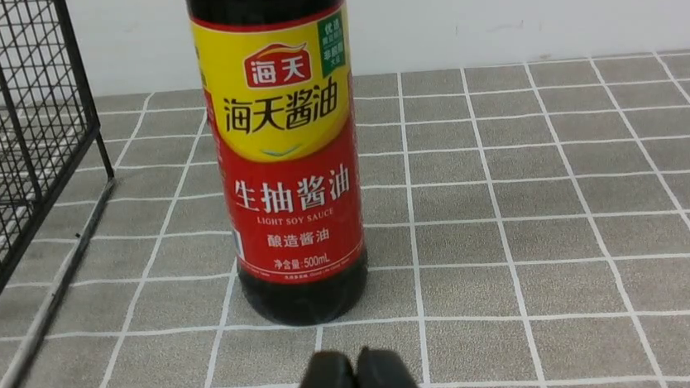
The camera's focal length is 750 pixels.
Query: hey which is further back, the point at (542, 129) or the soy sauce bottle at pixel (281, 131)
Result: The more distant is the point at (542, 129).
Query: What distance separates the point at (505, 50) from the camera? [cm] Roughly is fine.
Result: Maybe 61 cm.
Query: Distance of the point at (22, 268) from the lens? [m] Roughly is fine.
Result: Somewhere near 0.44 m.
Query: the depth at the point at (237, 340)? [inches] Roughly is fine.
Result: Maybe 15 in.
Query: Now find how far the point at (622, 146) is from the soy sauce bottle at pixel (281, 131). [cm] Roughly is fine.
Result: roughly 29 cm
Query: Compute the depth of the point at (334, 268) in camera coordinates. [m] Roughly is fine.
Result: Estimated at 0.35 m.
